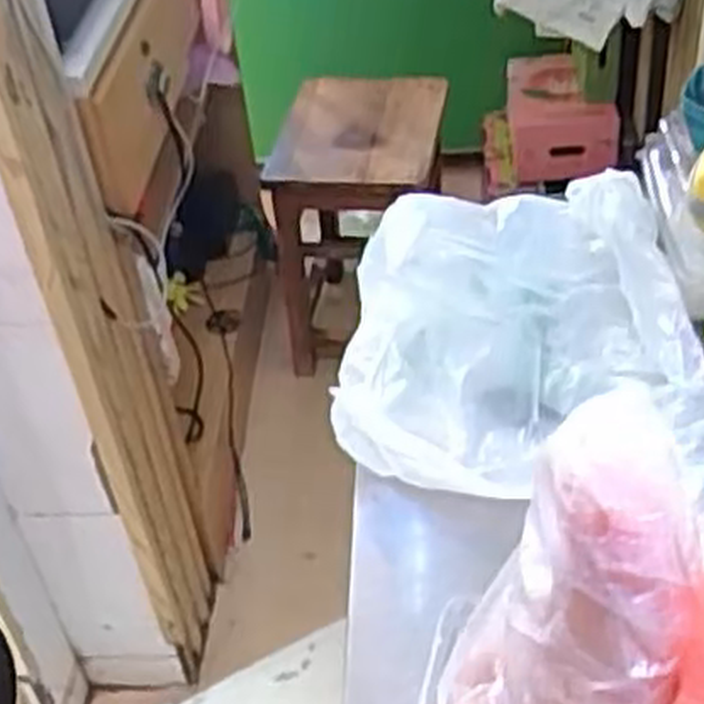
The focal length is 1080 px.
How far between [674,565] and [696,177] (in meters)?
0.71

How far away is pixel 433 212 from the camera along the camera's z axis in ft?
2.94

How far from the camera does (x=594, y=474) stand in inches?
4.76

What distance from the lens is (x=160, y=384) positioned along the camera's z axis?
4.603 ft

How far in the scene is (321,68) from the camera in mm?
2455

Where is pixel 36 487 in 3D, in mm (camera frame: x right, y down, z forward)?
(-386, 168, 1318)

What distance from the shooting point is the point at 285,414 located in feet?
6.87

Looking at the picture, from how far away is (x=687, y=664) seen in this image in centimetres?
12.6

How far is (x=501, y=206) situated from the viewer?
0.91m

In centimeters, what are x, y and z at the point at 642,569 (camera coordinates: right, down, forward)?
(3.3, 2.5, 12.2)

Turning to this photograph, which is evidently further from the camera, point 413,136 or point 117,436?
point 413,136

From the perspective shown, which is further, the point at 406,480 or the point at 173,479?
the point at 173,479

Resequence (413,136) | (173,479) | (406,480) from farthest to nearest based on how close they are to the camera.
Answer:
(413,136)
(173,479)
(406,480)

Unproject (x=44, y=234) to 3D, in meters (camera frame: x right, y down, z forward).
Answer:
(-0.297, -0.111, 1.064)

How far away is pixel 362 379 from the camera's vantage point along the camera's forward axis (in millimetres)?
822

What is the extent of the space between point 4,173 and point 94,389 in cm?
28.4

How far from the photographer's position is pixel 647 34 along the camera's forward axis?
6.031ft

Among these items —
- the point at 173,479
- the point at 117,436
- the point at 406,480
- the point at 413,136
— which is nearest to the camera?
the point at 406,480

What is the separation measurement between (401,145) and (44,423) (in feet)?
2.74

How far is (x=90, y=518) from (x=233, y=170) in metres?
1.08

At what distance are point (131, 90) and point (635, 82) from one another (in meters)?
1.00

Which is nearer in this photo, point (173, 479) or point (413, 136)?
point (173, 479)

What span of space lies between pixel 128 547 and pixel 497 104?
53.44 inches
